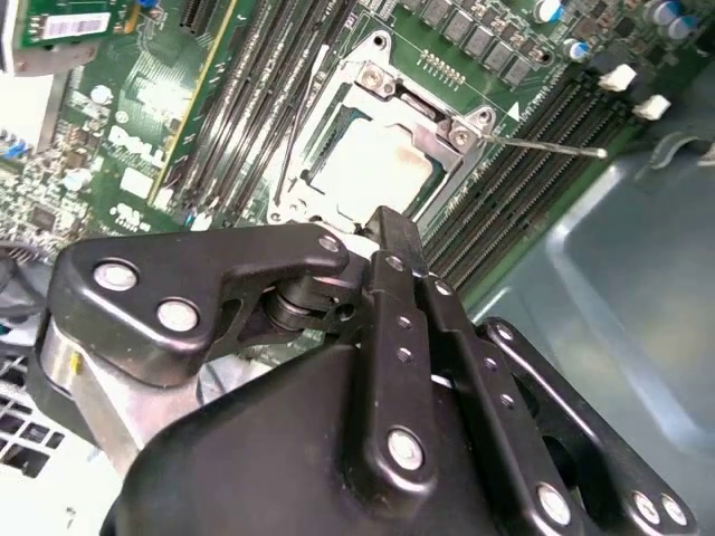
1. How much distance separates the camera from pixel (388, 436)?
6.4 cm
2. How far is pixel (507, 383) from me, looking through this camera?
9.0 cm
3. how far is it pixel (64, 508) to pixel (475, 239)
25.1 cm
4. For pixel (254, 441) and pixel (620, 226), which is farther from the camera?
pixel (620, 226)
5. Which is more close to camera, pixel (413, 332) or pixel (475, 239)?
pixel (413, 332)
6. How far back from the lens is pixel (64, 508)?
22.4 cm
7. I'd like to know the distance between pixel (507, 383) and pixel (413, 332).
2.2 cm
